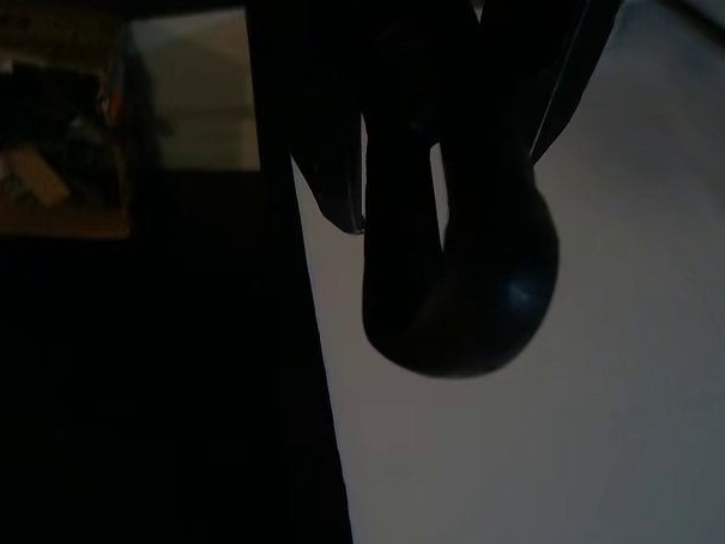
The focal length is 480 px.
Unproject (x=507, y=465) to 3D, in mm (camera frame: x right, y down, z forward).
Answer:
(103, 138, 332)

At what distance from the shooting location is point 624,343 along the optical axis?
15.57 inches

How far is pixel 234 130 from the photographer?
801 mm

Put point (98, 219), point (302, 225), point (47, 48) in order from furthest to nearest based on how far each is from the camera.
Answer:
point (98, 219)
point (47, 48)
point (302, 225)

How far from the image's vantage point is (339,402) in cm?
35.4

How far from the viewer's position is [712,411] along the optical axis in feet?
1.19

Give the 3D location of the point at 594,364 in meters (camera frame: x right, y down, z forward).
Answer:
(0.190, 0.076, 0.383)

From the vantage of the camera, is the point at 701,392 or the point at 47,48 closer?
the point at 701,392

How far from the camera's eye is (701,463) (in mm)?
339

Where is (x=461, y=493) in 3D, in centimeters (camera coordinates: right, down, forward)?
(6.8, 15.1, 31.9)

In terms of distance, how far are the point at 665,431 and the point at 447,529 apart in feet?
0.61

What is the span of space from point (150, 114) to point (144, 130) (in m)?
0.03

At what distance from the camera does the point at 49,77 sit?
61.5 cm

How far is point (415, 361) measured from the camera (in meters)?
0.06

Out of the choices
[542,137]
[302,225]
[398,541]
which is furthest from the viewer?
[302,225]

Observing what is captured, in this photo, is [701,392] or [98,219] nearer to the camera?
[701,392]

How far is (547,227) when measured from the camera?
0.05 metres

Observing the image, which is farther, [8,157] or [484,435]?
[8,157]

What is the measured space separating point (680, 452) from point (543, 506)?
117 mm

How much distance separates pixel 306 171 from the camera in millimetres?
81

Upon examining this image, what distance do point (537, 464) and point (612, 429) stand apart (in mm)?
69

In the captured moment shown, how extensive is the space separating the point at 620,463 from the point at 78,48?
73.2cm

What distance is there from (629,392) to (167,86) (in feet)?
2.48
